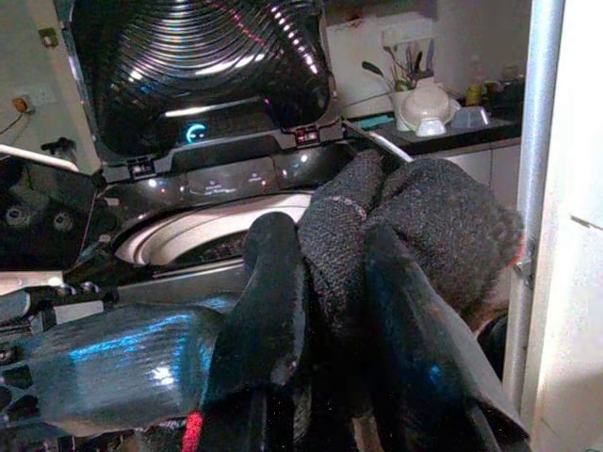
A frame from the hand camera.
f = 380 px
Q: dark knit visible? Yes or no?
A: Yes.
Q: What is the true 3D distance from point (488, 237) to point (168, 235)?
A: 753 mm.
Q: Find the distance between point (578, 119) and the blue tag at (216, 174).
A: The camera can't see the blue tag from here.
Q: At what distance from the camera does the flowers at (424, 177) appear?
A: I don't see the flowers anywhere in the frame.
